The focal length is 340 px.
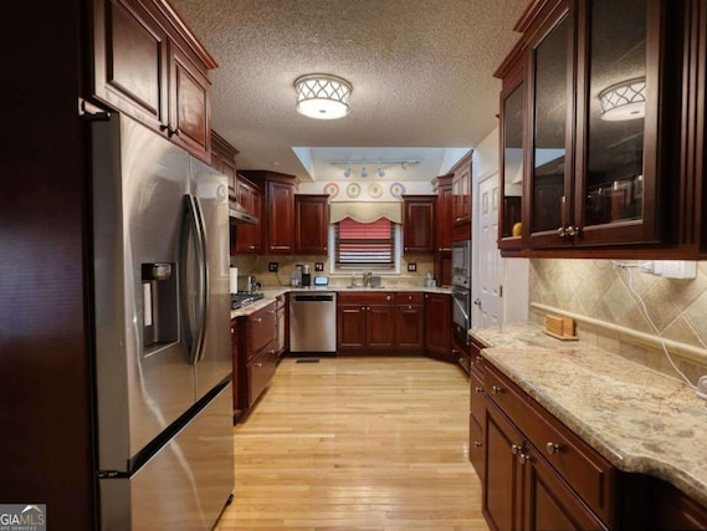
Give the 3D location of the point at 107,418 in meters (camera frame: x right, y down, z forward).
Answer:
(-0.78, 0.49, 1.11)

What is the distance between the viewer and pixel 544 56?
1417 mm

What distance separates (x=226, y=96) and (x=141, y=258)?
5.32 feet

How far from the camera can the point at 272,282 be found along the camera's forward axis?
16.8 feet

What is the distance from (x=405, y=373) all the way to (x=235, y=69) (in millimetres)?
3265

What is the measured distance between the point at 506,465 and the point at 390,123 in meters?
2.44

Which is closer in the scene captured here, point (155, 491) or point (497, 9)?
point (155, 491)

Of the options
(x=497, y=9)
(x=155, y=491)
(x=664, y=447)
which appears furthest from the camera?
(x=497, y=9)

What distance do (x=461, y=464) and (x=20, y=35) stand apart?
283cm

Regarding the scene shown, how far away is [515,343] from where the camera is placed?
1678 mm

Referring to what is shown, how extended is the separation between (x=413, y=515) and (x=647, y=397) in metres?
1.29

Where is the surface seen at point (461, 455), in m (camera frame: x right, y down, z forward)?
(0.73, 1.27, 2.25)

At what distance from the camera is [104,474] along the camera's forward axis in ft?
3.67

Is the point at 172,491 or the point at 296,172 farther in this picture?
the point at 296,172

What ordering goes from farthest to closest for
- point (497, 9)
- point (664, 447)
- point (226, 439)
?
point (226, 439)
point (497, 9)
point (664, 447)

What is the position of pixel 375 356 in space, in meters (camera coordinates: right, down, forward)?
(0.31, 1.21, 4.54)

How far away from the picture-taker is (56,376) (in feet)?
3.61

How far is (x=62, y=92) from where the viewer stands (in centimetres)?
106

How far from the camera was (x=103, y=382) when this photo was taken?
1101mm

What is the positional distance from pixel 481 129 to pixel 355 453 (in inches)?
108

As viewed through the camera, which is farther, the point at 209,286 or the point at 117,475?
the point at 209,286

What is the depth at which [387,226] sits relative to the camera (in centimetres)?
512

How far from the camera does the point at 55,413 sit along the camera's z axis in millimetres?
1108
